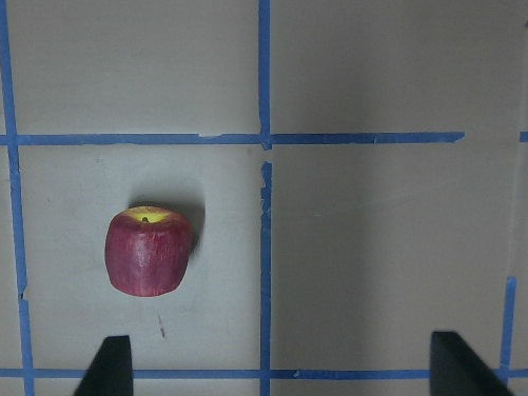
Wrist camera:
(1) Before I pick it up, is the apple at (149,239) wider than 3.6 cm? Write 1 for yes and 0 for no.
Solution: 1
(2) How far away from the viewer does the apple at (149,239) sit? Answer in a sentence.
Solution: Looking through the camera, the apple at (149,239) is about 0.405 m away.
